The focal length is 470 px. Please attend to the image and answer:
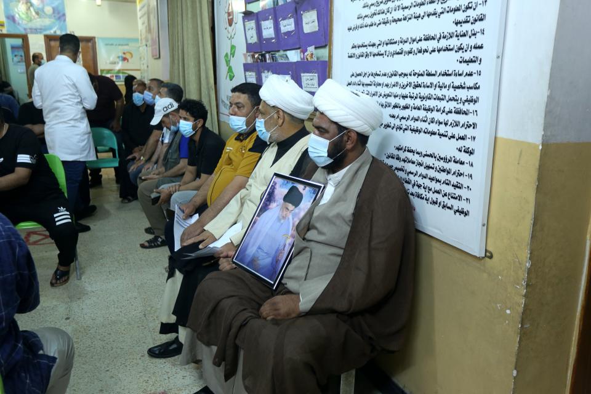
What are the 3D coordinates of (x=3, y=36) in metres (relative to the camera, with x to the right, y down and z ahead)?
(-6.20, -3.42, 10.02)

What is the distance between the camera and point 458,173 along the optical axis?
1616 mm

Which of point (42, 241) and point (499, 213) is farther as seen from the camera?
point (42, 241)

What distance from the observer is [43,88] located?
4266 mm

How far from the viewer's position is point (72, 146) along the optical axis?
432 centimetres

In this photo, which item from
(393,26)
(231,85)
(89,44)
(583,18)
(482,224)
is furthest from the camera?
(89,44)

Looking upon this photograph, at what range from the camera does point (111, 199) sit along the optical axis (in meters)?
5.52

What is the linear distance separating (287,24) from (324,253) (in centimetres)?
173

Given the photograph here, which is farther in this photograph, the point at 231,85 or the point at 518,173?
the point at 231,85

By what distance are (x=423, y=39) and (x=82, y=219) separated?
161 inches

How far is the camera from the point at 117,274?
3434 millimetres

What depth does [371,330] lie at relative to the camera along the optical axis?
1.76m

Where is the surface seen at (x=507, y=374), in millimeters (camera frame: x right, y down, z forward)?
(673, 564, 1498)

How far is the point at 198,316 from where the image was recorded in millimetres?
1953

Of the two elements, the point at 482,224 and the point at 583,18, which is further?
the point at 482,224

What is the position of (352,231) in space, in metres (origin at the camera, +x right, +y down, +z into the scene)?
(0.21, 0.13, 1.75)

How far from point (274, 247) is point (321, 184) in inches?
13.3

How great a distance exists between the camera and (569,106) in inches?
52.4

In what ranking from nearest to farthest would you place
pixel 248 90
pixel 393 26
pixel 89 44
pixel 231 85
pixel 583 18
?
pixel 583 18 → pixel 393 26 → pixel 248 90 → pixel 231 85 → pixel 89 44

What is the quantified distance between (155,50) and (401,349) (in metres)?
5.84

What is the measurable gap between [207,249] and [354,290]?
90 cm

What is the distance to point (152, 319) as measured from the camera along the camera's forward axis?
280cm

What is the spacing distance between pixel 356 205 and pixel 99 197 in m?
4.63
